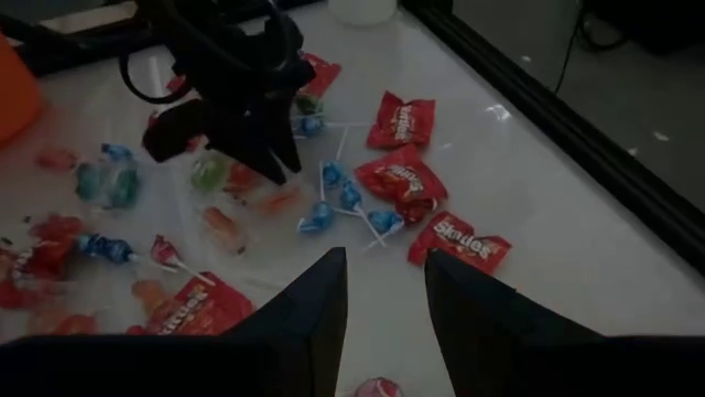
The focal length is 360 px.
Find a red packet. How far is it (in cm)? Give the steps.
Pixel: (402, 127)
Endpoints: (376, 119), (432, 130)
Size in pixels = sqrt((432 - 376)^2 + (130 - 119)^2) = 57 px
Physical size ≈ 6.6 cm
Depth = focal length * physical size / size in pixels = 360 * 6.6 / 57 = 41.7 cm
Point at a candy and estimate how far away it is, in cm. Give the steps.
Pixel: (55, 159)
Endpoints: (34, 159), (77, 159)
Size in pixels = 77 - 34 = 43 px
Physical size ≈ 5.2 cm
Depth = focal length * physical size / size in pixels = 360 * 5.2 / 43 = 43.5 cm
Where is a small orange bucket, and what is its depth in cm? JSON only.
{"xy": [20, 98], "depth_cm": 43.3}
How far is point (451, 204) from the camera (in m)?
0.37
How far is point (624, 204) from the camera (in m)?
0.36
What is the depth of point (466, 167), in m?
0.39
